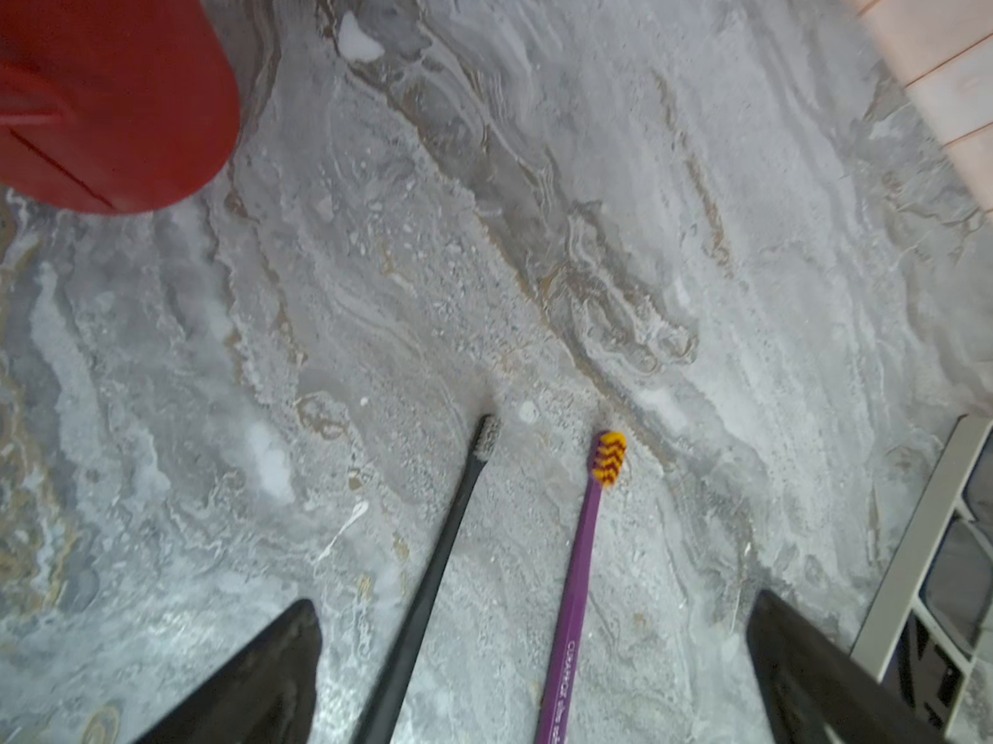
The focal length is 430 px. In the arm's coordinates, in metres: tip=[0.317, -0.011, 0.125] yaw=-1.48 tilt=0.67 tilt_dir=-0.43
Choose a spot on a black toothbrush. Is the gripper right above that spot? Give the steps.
Black toothbrush: pixel (397, 683)
Going straight down, the gripper lands at: (445, 508)
Offset right in the image ≈ -0.018 m
Offset up in the image ≈ -0.069 m
Image right, in the arm's axes = (cos(yaw), sin(yaw)) = (cos(-1.48), sin(-1.48)) = (0.091, -0.996)
Image up, in the arm's axes = (-sin(yaw), cos(yaw)) = (0.996, 0.091)
Move = offset right × image right + offset up × image up = -0.018 × (0.091, -0.996) + (-0.069) × (0.996, 0.091) = (-0.070, 0.012) m
Goal = tip + move = (0.317, -0.011) + (-0.070, 0.012) = (0.247, 0.001) m
Distance to move = √((-0.070)² + 0.012²) = 0.071 m
Lined up (within 0.02 m)? 0.071 ≥ 0.02, so no
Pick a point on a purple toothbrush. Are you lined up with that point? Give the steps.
Purple toothbrush: pixel (611, 442)
Going straight down, the gripper lands at: (445, 508)
Offset right in the image ≈ 0.079 m
Offset up in the image ≈ 0.026 m
Image right, in the arm's axes = (cos(yaw), sin(yaw)) = (cos(-1.48), sin(-1.48)) = (0.091, -0.996)
Image up, in the arm's axes = (-sin(yaw), cos(yaw)) = (0.996, 0.091)
Move = offset right × image right + offset up × image up = 0.079 × (0.091, -0.996) + 0.026 × (0.996, 0.091) = (0.033, -0.076) m
Goal = tip + move = (0.317, -0.011) + (0.033, -0.076) = (0.350, -0.087) m
Distance to move = √(0.033² + (-0.076)²) = 0.083 m
Lined up (within 0.02 m)? 0.083 ≥ 0.02, so no
